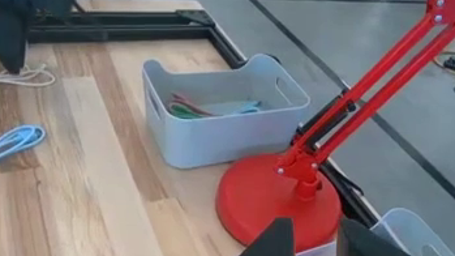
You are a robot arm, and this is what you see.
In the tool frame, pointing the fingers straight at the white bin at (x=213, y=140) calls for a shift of 8.6 centimeters to the left and 9.8 centimeters down.
